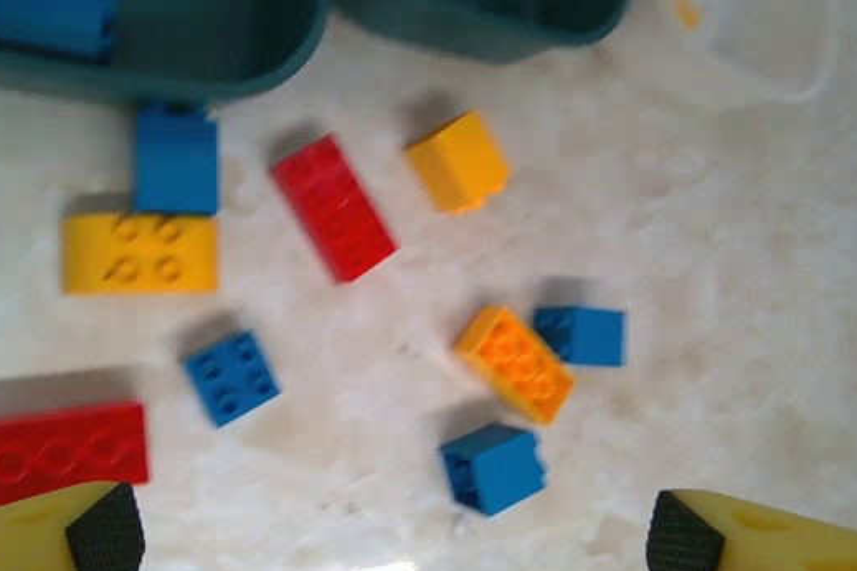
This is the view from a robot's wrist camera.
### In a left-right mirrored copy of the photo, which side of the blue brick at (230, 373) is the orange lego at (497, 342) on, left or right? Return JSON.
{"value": "left"}

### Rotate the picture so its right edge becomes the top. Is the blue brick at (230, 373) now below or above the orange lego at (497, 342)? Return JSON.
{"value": "below"}

